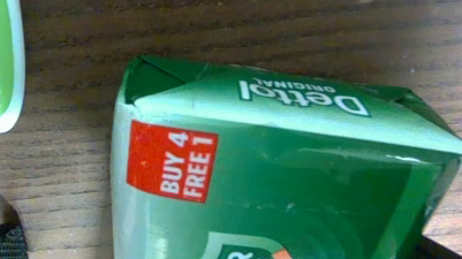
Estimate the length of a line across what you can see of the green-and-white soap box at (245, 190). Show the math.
True size ≈ 5.2 cm
Opposite edges: (112, 185), (441, 198)
Apparent size = √((441 - 112)² + (198 - 185)²) = 329 px
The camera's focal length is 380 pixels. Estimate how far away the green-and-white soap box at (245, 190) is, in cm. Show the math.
Distance from the camera = focal length × true size / apparent size = 380 × 5.2 / 329 = 6.0 cm
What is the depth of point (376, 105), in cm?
6.1
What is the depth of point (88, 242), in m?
0.097
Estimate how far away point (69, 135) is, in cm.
8.1
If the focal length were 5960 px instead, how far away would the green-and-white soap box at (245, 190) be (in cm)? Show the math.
Distance from the camera = focal length × true size / apparent size = 5960 × 5.2 / 329 = 94.2 cm
